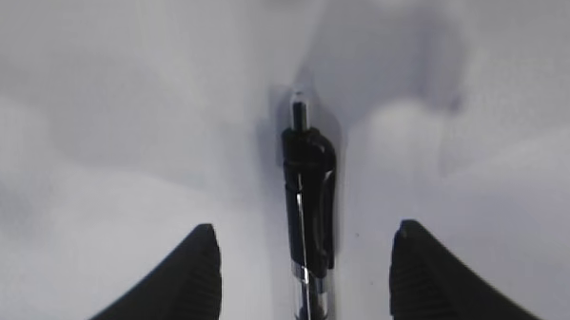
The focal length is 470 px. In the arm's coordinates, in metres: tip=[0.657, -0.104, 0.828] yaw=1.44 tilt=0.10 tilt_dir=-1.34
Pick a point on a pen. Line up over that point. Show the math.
Pen: pixel (311, 242)
Going straight down, the gripper lands at: (307, 192)
Gap right in the image ~ 0.002 m
Gap up in the image ~ -0.017 m
Image right, in the arm's axes = (cos(yaw), sin(yaw)) = (cos(1.44), sin(1.44)) = (0.130, 0.991)
Image up, in the arm's axes = (-sin(yaw), cos(yaw)) = (-0.991, 0.130)
Move = gap right * image right + gap up * image up = 0.002 * (0.130, 0.991) + (-0.017) * (-0.991, 0.130) = (0.017, 0.000) m
Goal = tip + move = (0.657, -0.104) + (0.017, 0.000) = (0.674, -0.104) m
Distance to move = sqrt(0.017**2 + 0.000**2) = 0.017 m
Lined up before the move (within 0.02 m)? 0.017 < 0.02, so yes
